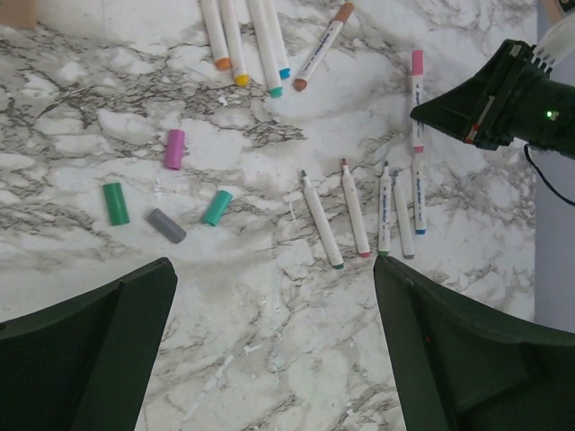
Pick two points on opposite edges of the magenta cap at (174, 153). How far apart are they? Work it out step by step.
Actual span ≈ 3.1 cm
Edge pixels: (172, 168), (178, 130)
Span in pixels = √((178 − 172)² + (168 − 130)²) = 38 px
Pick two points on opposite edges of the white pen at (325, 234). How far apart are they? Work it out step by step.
Actual span ≈ 11.0 cm
Edge pixels: (301, 171), (339, 269)
Span in pixels = √((339 − 301)² + (269 − 171)²) = 105 px
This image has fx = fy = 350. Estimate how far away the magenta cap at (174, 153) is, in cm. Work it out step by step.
Depth = focal length × actual span ÷ span in pixels = 350 × 3.1 ÷ 38 = 28.6 cm
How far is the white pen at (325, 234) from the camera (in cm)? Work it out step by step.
Depth = focal length × actual span ÷ span in pixels = 350 × 11.0 ÷ 105 = 36.7 cm
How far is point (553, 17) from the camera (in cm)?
31.6
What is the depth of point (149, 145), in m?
0.269
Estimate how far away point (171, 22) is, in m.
0.276
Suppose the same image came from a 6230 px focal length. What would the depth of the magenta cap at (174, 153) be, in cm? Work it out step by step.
Depth = focal length × actual span ÷ span in pixels = 6230 × 3.1 ÷ 38 = 508.2 cm
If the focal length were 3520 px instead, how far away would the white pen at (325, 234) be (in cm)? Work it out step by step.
Depth = focal length × actual span ÷ span in pixels = 3520 × 11.0 ÷ 105 = 368.8 cm
